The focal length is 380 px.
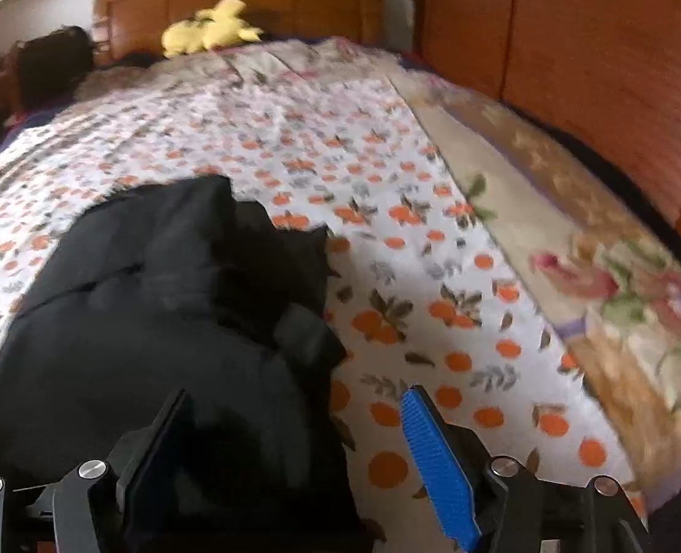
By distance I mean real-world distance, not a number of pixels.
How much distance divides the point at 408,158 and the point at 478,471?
1.751 ft

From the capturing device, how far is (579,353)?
0.806 feet

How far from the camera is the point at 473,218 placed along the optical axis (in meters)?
0.420

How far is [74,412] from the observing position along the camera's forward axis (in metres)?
0.134

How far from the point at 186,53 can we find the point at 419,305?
1.683m

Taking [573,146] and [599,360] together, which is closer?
[599,360]

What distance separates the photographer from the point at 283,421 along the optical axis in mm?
138

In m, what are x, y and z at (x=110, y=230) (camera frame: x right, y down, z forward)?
(-0.163, -0.035, 0.232)

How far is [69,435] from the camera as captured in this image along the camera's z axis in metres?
0.126

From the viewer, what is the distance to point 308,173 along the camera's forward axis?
1.724 ft

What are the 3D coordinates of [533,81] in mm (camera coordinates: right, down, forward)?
(499, -495, 776)

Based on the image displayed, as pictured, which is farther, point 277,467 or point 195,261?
point 195,261

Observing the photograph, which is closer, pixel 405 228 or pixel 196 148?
pixel 405 228

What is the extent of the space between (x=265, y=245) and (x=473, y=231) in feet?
0.842

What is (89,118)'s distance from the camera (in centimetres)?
89.5

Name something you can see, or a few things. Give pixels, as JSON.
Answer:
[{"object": "floral quilt", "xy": [637, 297]}]

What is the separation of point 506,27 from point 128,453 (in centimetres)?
118.3

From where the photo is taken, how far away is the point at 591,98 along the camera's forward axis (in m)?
0.595
